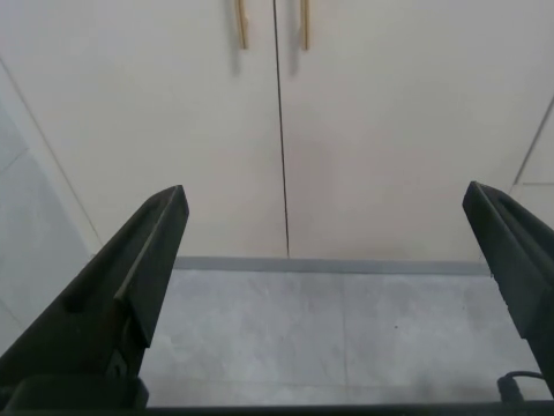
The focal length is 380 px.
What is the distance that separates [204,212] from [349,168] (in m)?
0.28

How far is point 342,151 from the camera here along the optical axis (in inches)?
24.08

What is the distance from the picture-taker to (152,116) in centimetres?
58.9

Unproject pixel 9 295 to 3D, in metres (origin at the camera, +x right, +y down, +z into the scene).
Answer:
(-0.422, 0.139, 0.619)

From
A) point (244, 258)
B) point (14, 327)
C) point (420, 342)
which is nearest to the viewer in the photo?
point (14, 327)

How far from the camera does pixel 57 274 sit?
718 mm

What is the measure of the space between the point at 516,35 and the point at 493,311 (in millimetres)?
559

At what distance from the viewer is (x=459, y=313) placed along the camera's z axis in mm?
775

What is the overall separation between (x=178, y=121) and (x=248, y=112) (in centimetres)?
11.1

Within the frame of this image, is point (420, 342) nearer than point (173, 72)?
No

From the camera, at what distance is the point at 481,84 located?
520mm

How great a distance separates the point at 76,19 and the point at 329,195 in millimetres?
450

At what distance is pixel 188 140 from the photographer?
61.3 centimetres

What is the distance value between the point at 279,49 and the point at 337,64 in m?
0.08

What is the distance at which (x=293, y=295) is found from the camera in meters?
0.83

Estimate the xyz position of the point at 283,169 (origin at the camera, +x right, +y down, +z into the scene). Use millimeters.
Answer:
(12, -66, 643)

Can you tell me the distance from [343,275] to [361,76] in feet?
1.59

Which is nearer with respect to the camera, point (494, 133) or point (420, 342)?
point (494, 133)

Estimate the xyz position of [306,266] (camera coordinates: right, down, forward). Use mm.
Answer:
(69, 135, 874)

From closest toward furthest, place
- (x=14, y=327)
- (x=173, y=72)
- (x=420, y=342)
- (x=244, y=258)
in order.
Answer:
(x=173, y=72)
(x=14, y=327)
(x=420, y=342)
(x=244, y=258)

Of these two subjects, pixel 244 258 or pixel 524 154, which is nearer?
pixel 524 154

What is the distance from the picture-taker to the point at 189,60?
20.71 inches

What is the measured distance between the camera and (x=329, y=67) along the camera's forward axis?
0.52m
